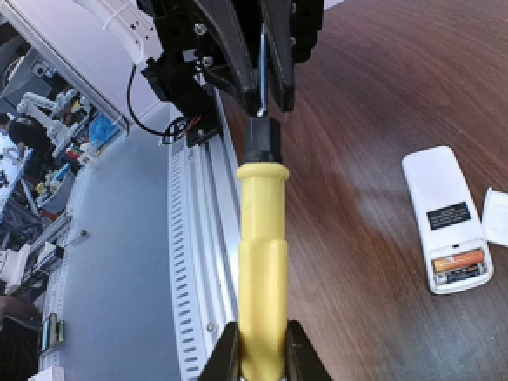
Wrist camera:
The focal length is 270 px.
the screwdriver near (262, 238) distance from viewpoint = 84 mm.
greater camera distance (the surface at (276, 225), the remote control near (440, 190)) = The remote control near (440, 190).
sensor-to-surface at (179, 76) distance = 417 mm.
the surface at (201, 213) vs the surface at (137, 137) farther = The surface at (137, 137).
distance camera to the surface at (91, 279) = 409 mm.
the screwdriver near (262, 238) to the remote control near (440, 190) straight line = 192 mm.
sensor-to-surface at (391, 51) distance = 346 mm.
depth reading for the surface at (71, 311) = 390 mm.
